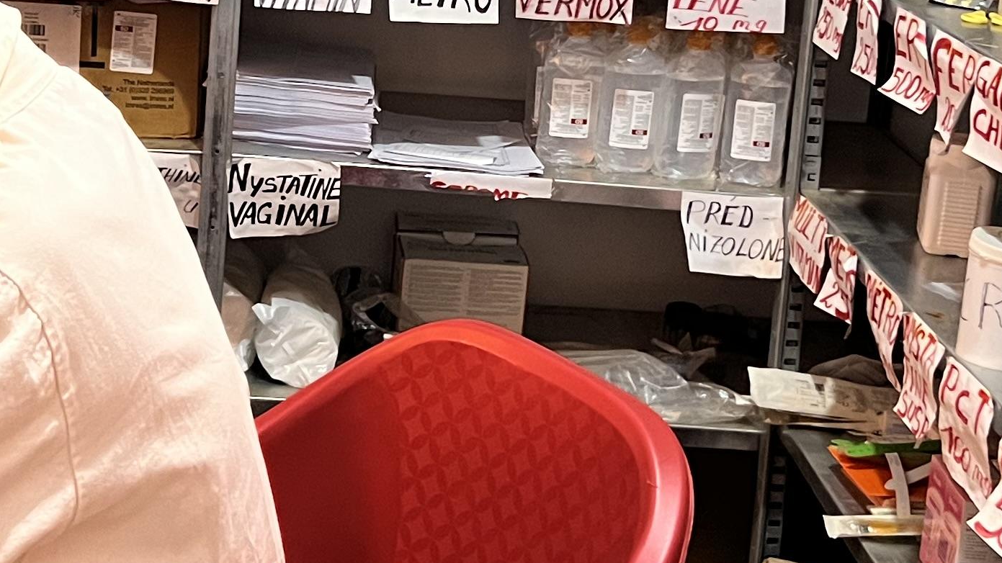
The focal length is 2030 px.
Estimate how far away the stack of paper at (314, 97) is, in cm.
357.8
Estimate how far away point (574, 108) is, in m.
3.62
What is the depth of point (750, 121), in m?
3.57
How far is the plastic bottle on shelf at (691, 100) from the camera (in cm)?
360.2
